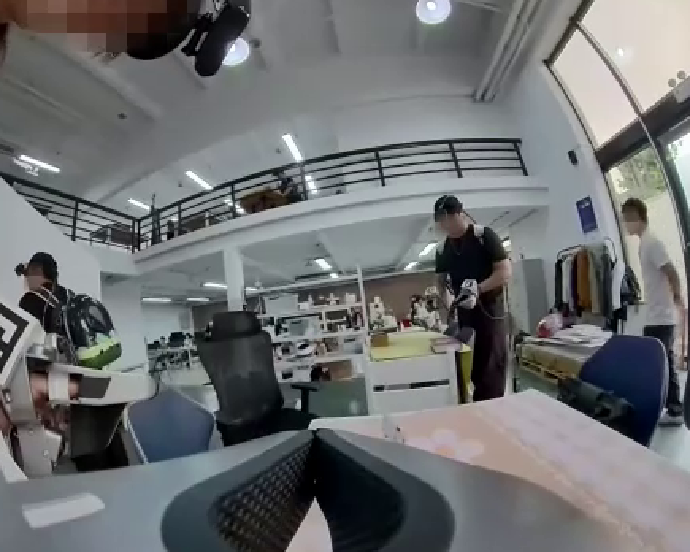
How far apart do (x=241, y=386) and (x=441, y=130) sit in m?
5.050

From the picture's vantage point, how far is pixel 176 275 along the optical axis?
5.549m

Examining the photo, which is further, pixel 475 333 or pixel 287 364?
pixel 287 364

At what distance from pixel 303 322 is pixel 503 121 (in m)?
5.438

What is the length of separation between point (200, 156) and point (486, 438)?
7.707 meters

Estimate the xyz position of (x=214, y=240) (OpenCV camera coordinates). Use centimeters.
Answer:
(-226.6, -68.7, 388.1)

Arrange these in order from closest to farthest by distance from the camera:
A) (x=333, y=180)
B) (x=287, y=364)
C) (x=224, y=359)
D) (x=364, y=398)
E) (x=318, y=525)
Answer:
(x=318, y=525) → (x=224, y=359) → (x=364, y=398) → (x=287, y=364) → (x=333, y=180)

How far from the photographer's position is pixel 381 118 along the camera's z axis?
14.213 feet

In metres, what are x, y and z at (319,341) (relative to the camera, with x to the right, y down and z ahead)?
(-0.432, 1.137, 4.011)

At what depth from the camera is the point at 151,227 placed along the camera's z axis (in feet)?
15.383

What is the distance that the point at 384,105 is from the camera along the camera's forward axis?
172.71 inches

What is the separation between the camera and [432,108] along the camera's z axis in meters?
4.248

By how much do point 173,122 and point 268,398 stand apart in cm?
640.8

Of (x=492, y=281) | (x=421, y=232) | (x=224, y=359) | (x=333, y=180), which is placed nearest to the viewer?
(x=224, y=359)

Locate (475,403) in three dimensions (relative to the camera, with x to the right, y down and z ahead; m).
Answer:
(0.398, 0.364, 0.611)

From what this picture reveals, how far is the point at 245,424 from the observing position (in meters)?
0.896

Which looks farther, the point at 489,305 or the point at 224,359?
the point at 489,305

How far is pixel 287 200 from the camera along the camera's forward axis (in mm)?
4465

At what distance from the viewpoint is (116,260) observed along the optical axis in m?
3.668

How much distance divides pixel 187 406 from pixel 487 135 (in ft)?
18.605

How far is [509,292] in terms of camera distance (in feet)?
14.189

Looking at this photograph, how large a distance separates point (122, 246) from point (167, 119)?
317.7cm

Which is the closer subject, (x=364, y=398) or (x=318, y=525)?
(x=318, y=525)
